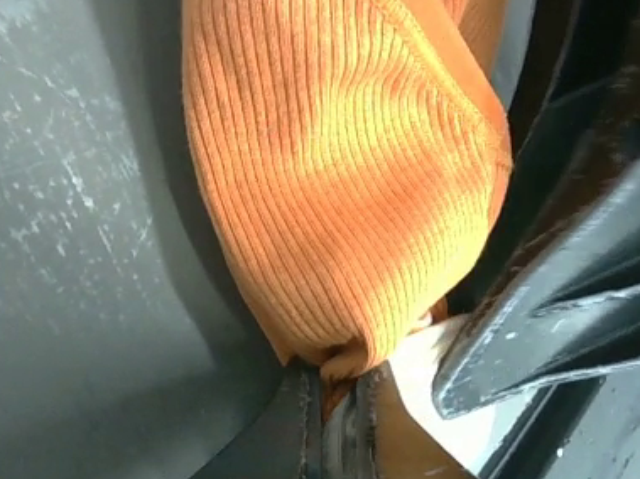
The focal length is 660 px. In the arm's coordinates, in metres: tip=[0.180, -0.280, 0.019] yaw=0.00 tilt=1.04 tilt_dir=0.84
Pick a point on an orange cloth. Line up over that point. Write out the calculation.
Orange cloth: at (347, 0)
Where the gripper would land: (311, 364)
Offset right in the picture ≈ -0.025 m (as if seen from straight overhead; perspective puts the point's pixel right of the landing spot)
Offset up in the picture ≈ 0.071 m
Picture right, in the arm's axes = (cos(yaw), sin(yaw)) = (cos(0.00), sin(0.00)) = (1.000, 0.000)
Picture up, in the arm's axes = (-sin(yaw), cos(yaw)) = (0.000, 1.000)
Move = offset right * picture right + offset up * picture up = -0.025 * (1.000, 0.000) + 0.071 * (0.000, 1.000) = (-0.025, 0.071) m
Goal = tip + move = (0.180, -0.280) + (-0.025, 0.071) = (0.155, -0.209) m
Distance to move = sqrt((-0.025)^2 + 0.071^2) = 0.075 m
Lined up to begin with (within 0.02 m)? 0.075 >= 0.02, so no
